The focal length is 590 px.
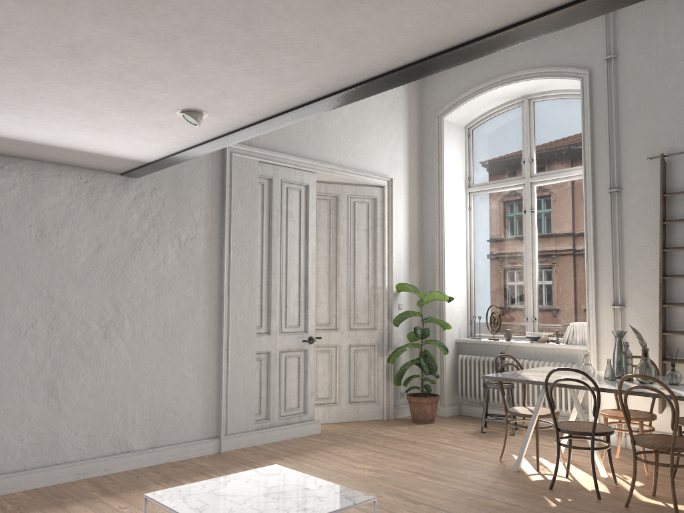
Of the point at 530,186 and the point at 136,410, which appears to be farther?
the point at 530,186

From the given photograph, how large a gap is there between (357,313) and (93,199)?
131 inches

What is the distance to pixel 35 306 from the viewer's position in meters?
4.49

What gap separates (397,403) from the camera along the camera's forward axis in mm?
7214

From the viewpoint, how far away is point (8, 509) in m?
3.94

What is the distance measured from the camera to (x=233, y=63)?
2684 mm

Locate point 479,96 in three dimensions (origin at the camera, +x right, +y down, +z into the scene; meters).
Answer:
(1.66, -2.00, 7.18)

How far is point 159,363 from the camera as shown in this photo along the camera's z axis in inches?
203

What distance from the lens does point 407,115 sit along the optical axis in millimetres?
7621

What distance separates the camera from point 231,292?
5.68 m

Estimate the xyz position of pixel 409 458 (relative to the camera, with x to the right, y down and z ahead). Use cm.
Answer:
(61, 176, 529)

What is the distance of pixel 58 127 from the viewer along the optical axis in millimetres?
3669

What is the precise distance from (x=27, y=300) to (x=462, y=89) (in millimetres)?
5406

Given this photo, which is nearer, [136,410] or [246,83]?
[246,83]

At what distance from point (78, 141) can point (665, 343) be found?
5.25 meters

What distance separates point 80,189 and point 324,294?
9.96 ft

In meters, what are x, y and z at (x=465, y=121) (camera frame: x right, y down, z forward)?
(1.61, -1.83, 7.74)

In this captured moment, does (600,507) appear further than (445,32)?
Yes

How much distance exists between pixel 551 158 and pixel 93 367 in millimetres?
5401

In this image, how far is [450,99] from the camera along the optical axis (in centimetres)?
748

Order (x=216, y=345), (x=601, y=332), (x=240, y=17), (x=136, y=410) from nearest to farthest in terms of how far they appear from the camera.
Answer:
(x=240, y=17) < (x=136, y=410) < (x=216, y=345) < (x=601, y=332)

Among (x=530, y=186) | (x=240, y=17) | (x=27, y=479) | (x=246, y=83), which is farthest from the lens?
(x=530, y=186)

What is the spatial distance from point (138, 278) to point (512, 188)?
4.59 meters
